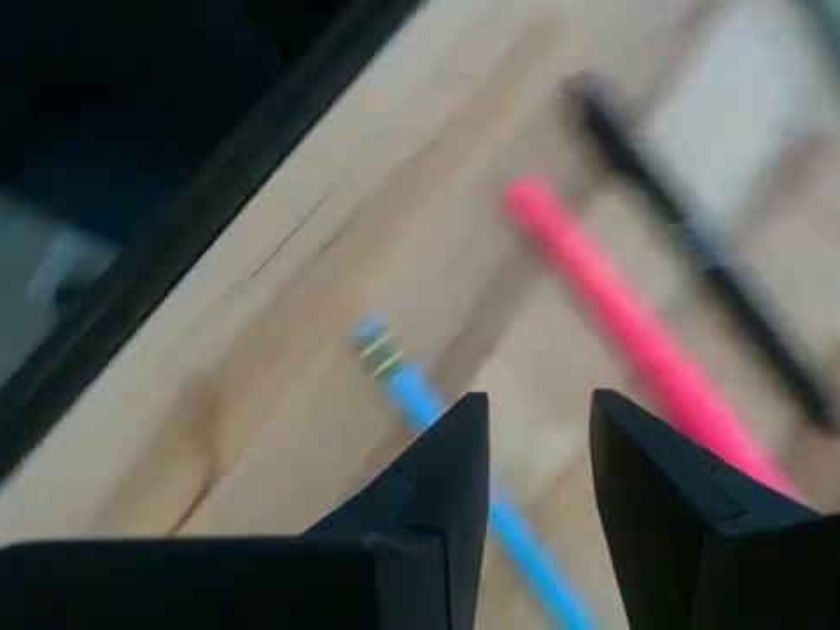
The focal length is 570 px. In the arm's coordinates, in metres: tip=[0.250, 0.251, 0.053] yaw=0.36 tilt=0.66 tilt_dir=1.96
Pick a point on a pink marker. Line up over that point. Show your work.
Pink marker: at (700, 413)
Where the gripper would land: (524, 440)
Offset right in the image ≈ 0.051 m
Offset up in the image ≈ 0.008 m
Image right, in the arm's axes = (cos(yaw), sin(yaw)) = (cos(0.36), sin(0.36)) = (0.936, 0.352)
Image up, in the arm's axes = (-sin(yaw), cos(yaw)) = (-0.352, 0.936)
Move = offset right · image right + offset up · image up = 0.051 · (0.936, 0.352) + 0.008 · (-0.352, 0.936) = (0.045, 0.025) m
New position = tip + move = (0.250, 0.251) + (0.045, 0.025) = (0.295, 0.276) m
Length of the move = √(0.045² + 0.025²) = 0.051 m
Lined up before moving (within 0.02 m)? 0.051 ≥ 0.02, so no
